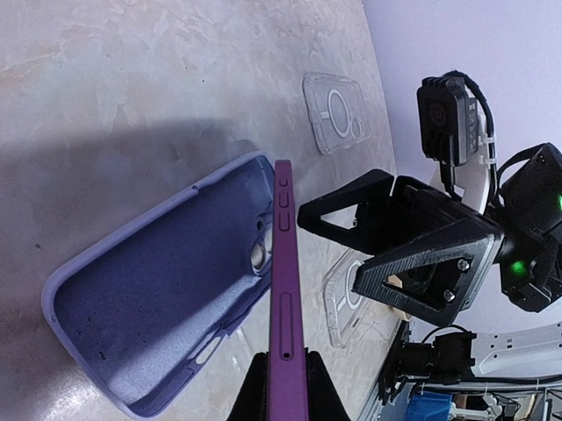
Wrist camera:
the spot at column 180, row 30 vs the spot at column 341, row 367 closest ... The spot at column 180, row 30
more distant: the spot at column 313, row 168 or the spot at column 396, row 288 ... The spot at column 313, row 168
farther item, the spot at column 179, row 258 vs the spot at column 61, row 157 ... The spot at column 179, row 258
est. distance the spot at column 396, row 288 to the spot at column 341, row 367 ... 0.190 m
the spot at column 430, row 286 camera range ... 0.167 m
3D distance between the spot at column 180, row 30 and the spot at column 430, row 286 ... 0.205 m
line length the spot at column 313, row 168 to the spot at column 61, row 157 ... 0.203 m
